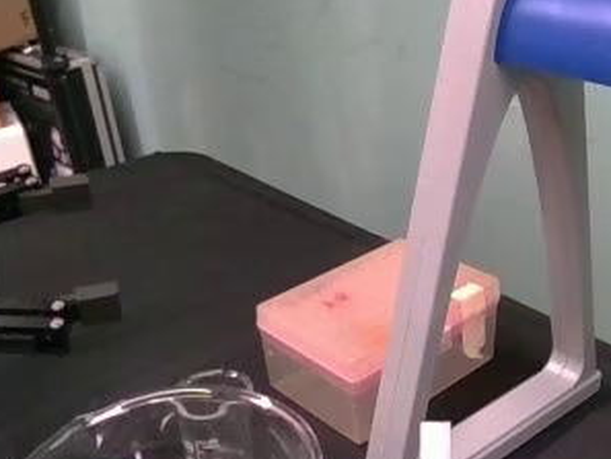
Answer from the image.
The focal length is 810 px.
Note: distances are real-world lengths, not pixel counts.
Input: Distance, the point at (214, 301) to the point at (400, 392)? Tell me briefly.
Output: Around 25.5 centimetres, point to point.
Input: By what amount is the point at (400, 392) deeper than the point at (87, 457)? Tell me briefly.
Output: 6.2 centimetres behind.
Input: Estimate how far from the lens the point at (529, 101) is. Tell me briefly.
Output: Depth: 33.9 centimetres.
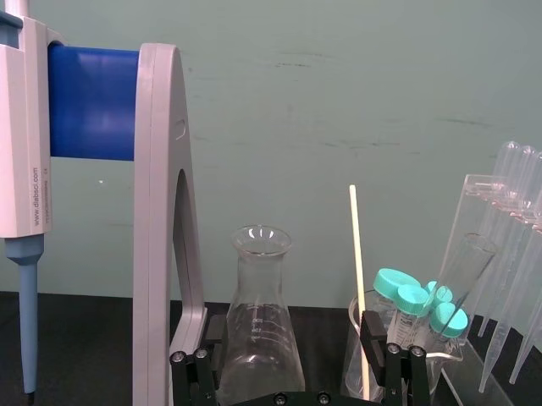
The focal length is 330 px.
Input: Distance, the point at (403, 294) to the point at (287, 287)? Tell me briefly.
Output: Around 46.0 centimetres, point to point.
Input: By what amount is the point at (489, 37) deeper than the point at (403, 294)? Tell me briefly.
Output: 30.3 centimetres behind.
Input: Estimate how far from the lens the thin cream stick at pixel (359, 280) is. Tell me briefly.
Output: Depth: 26.8 centimetres.
